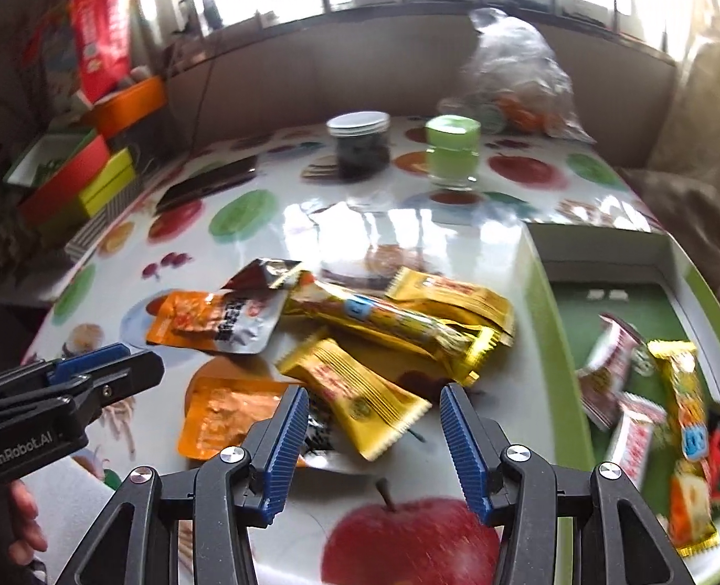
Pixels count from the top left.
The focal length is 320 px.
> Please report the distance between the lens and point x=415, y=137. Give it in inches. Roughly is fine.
17 inches
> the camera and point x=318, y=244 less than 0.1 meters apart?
No
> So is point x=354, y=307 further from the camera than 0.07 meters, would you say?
Yes
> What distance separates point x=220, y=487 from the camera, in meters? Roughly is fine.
0.06 meters
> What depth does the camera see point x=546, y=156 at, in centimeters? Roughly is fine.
35 centimeters
